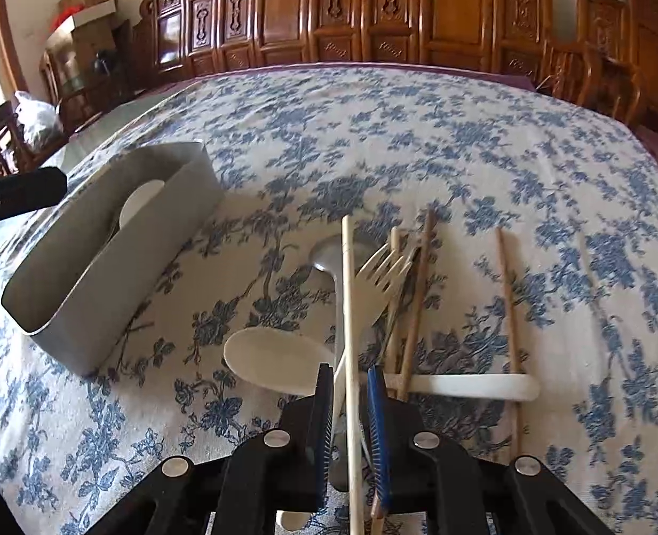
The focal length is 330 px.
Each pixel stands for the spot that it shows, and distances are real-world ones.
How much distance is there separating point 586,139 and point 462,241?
13.34 inches

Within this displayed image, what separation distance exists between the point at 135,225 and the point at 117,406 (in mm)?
116

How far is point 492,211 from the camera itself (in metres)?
0.234

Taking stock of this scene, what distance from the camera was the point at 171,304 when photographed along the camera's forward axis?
8.11 inches

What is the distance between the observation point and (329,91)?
0.469 metres

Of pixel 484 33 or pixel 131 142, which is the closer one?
pixel 131 142

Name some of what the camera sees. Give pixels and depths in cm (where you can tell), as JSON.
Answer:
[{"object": "metal spoon", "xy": [331, 260], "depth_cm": 20.9}, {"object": "plastic fork", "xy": [381, 270]}, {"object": "separate brown chopstick", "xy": [510, 320], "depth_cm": 16.4}, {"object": "white flat spoon", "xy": [473, 386], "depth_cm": 13.3}, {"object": "pale chopstick", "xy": [348, 340]}]

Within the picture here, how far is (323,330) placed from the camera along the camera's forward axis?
18.0 centimetres

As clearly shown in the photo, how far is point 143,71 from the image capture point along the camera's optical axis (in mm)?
1481

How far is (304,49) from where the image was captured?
3.787 ft

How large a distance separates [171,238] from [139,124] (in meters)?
0.493

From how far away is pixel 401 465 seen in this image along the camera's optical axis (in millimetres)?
67

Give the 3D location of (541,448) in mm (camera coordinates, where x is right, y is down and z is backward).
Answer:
(101, 85, -115)

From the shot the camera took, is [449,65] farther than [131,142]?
Yes

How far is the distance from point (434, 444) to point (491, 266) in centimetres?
15.6

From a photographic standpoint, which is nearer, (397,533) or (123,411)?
(397,533)

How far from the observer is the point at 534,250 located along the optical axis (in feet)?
0.662

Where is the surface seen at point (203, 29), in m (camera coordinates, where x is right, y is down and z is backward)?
(-0.636, -1.194, -1.233)
